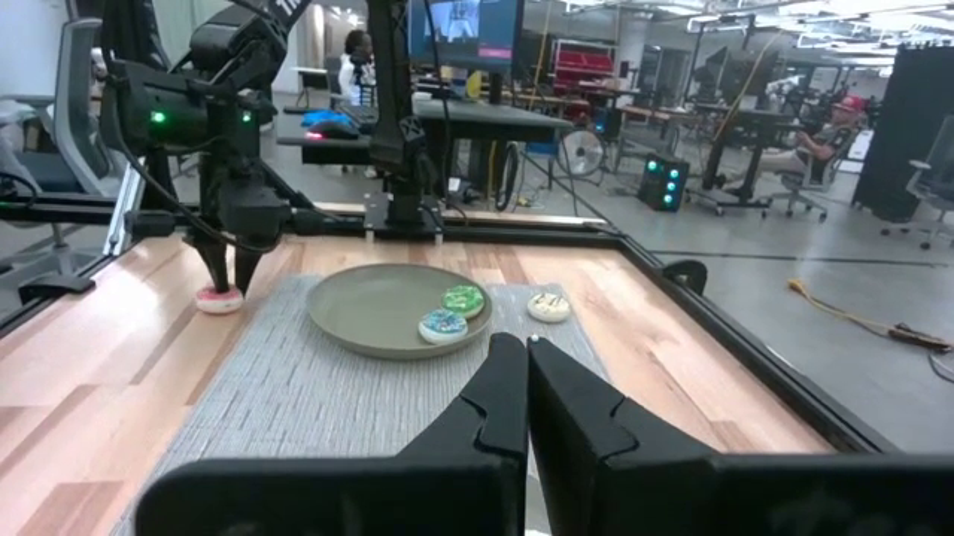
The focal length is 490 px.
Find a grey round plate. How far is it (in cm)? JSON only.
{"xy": [368, 302], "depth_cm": 55.2}
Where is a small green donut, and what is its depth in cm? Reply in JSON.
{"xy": [462, 300], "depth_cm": 54.4}
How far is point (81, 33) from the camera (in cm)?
178.3
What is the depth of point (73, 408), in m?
0.36
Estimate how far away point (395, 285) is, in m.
0.59
